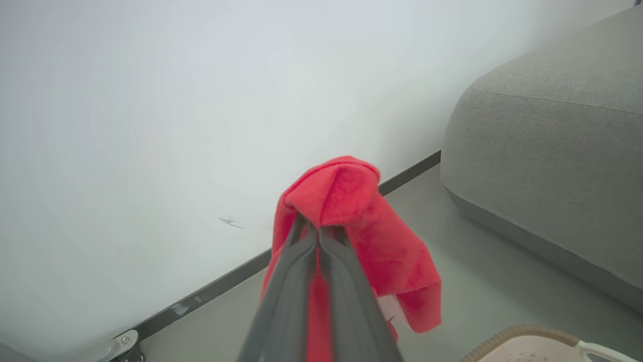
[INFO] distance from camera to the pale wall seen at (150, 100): 39.1 cm
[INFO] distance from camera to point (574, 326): 36.6 cm
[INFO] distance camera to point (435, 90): 68.7 cm
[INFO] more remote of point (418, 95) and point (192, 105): point (418, 95)
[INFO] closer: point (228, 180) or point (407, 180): point (228, 180)
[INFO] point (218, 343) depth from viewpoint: 49.3 cm
